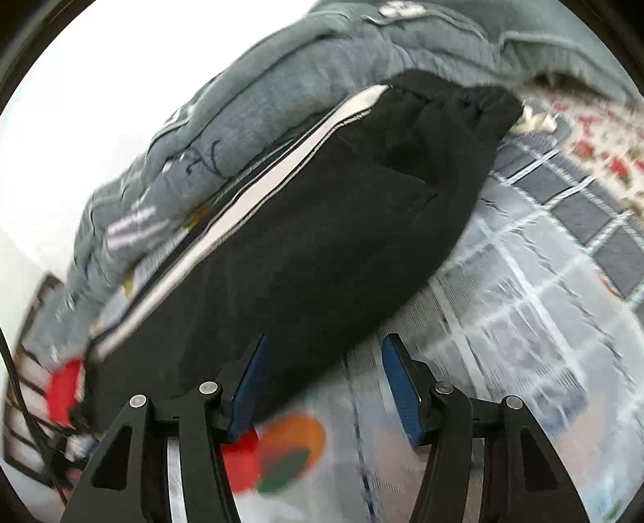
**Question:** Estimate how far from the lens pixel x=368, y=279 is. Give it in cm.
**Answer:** That's 12.7 centimeters.

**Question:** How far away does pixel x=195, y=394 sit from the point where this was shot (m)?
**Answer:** Around 0.065 meters.

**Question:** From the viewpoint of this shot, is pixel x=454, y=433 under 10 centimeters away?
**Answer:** yep

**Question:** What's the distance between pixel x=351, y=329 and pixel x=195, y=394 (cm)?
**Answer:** Roughly 8.2 centimeters.

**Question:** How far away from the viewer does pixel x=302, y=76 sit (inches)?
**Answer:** About 9.8 inches.

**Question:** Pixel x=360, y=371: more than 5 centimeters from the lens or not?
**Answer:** yep

